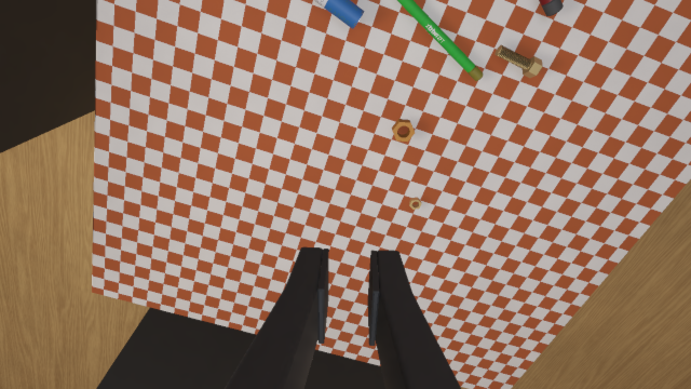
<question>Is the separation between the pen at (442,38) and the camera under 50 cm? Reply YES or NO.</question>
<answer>YES</answer>
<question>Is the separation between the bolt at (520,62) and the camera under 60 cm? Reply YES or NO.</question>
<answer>YES</answer>
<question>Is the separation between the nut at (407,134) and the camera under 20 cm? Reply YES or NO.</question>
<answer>NO</answer>
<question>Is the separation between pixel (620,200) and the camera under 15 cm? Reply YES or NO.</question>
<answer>NO</answer>
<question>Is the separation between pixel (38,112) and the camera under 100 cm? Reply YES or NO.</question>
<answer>YES</answer>
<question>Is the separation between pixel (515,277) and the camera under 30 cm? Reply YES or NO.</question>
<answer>NO</answer>
